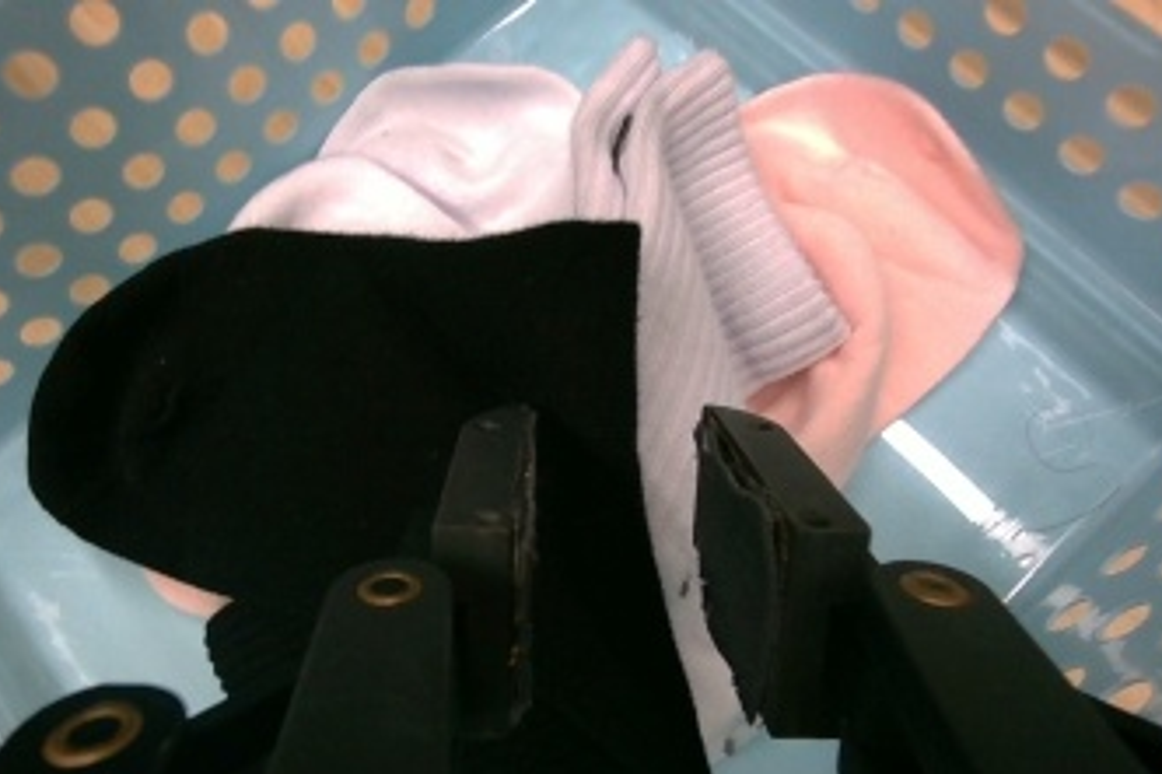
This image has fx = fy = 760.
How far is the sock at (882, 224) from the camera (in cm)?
17.1
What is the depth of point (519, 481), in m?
0.085
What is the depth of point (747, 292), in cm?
15.5
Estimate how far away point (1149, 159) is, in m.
0.147
